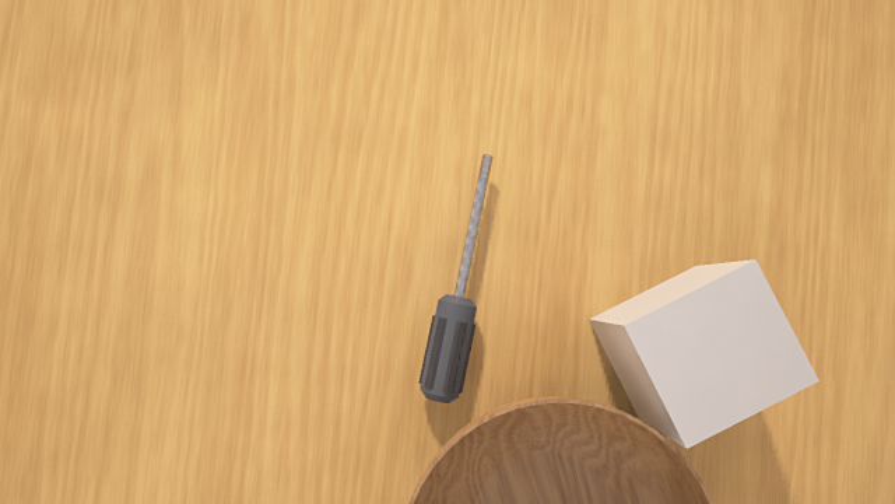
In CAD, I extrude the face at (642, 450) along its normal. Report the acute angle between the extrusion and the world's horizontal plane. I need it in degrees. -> 37 degrees
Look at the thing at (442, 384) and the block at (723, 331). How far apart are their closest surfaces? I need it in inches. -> 2.0 inches
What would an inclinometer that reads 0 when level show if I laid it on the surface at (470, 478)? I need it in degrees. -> 32 degrees
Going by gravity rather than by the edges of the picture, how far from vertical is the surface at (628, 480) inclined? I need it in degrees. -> 56 degrees
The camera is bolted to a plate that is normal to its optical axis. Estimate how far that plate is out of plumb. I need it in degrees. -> 86 degrees
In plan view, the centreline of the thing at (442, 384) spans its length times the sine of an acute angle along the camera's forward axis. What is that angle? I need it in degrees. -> 78 degrees
